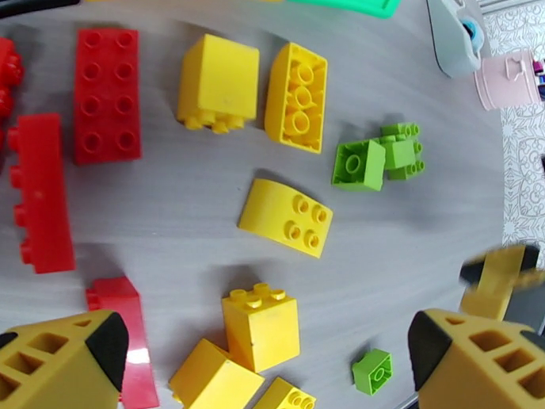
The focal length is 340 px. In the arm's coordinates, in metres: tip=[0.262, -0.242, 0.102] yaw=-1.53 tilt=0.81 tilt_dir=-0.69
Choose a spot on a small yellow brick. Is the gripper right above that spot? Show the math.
Small yellow brick: pixel (261, 315)
Where the gripper would land: (160, 282)
Gap right in the image ~ 0.043 m
Gap up in the image ~ -0.016 m
Image right, in the arm's axes = (cos(yaw), sin(yaw)) = (cos(-1.53), sin(-1.53)) = (0.041, -0.999)
Image up, in the arm's axes = (-sin(yaw), cos(yaw)) = (0.999, 0.041)
Move = gap right * image right + gap up * image up = 0.043 * (0.041, -0.999) + (-0.016) * (0.999, 0.041) = (-0.014, -0.044) m
New position = tip + move = (0.262, -0.242) + (-0.014, -0.044) = (0.248, -0.286) m
Distance to move = sqrt((-0.014)**2 + (-0.044)**2) = 0.046 m
Lined up (within 0.02 m)? 0.046 >= 0.02, so no
